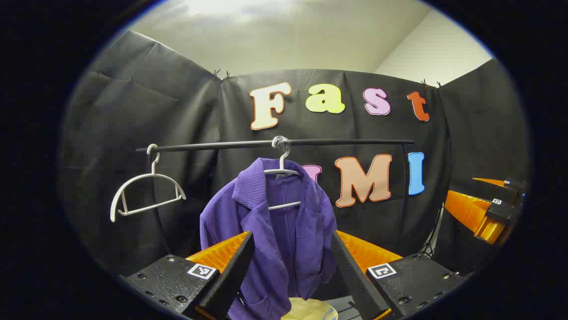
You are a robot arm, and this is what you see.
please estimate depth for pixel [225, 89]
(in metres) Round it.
That's 0.97 metres.
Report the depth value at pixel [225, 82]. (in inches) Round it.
It's 38 inches away.
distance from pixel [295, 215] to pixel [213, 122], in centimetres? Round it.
My estimate is 81 centimetres.
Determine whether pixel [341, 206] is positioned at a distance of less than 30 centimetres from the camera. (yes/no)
No.
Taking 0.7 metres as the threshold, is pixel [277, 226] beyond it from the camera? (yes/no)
No.
